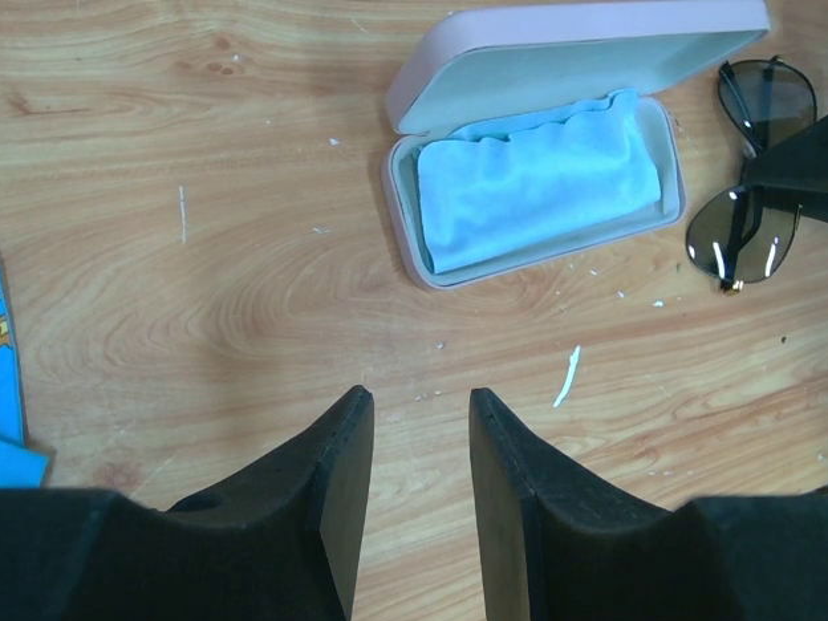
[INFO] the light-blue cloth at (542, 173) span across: 6.0 centimetres
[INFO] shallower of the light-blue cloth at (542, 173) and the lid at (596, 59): The lid
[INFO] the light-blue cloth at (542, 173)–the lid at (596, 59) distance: 5.9 centimetres
